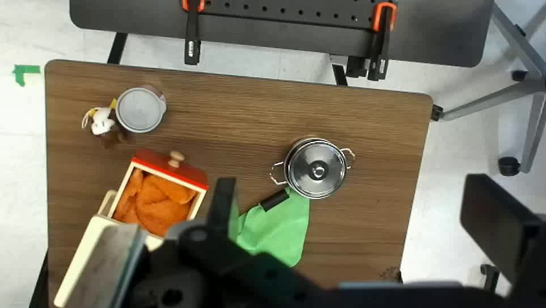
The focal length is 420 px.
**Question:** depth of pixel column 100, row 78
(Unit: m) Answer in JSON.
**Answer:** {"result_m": 0.640}

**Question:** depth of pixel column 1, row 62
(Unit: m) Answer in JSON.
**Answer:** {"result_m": 1.273}

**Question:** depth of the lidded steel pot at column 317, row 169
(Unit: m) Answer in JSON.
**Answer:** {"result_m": 0.674}

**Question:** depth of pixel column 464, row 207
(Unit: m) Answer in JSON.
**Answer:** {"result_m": 0.161}

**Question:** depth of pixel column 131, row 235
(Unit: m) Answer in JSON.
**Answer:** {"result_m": 0.111}

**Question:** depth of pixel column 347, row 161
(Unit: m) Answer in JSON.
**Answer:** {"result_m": 0.729}

